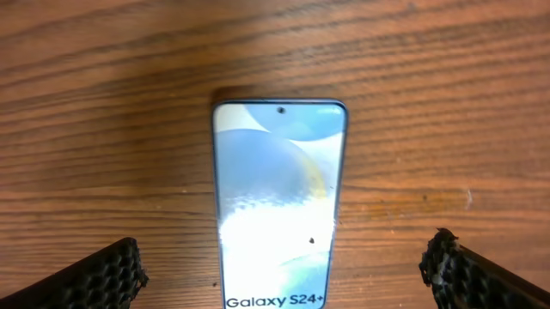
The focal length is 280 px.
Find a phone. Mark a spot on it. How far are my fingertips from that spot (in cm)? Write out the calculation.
Where the fingertips would meet: at (272, 253), depth ≈ 9.5 cm
Phone: at (279, 136), depth ≈ 15.4 cm
Ahead = object depth − fingertip depth = 15.4 − 9.5 = 5.9 cm
Right of the fingertips ≈ 0.3 cm
Down from the fingertips ≈ -4.4 cm
Straight-line distance = √(ahead² + right² + down²) = √(5.9² + 0.3² + (-4.4)²) = 7.4 cm
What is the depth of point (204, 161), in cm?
16.5
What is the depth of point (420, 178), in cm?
18.3
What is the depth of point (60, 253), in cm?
17.8
